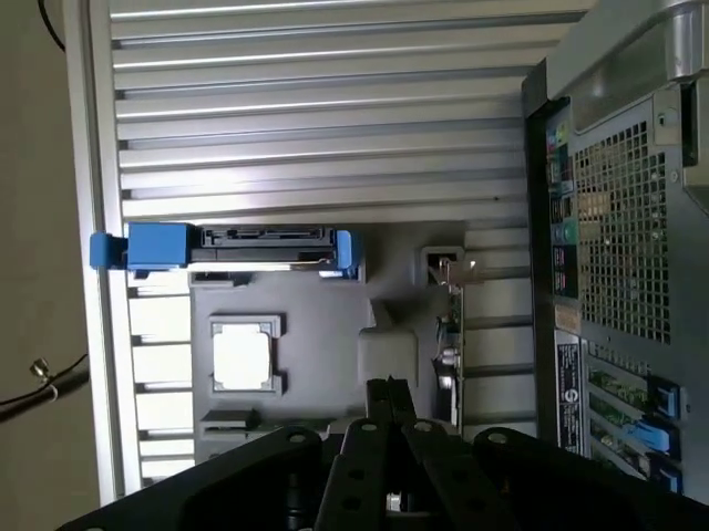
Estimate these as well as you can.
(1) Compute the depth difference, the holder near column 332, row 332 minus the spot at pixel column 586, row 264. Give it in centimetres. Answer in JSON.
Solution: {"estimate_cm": 6.4}
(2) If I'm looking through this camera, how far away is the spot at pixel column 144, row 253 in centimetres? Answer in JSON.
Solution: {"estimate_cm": 19.0}
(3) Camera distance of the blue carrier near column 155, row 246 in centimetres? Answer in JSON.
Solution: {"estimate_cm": 19.0}
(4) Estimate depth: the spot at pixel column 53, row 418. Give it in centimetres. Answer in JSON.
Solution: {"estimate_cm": 123.9}
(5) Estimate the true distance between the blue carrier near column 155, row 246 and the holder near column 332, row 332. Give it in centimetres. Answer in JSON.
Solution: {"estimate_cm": 17.9}
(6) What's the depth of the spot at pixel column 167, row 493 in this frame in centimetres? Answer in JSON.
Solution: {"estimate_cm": 8.0}
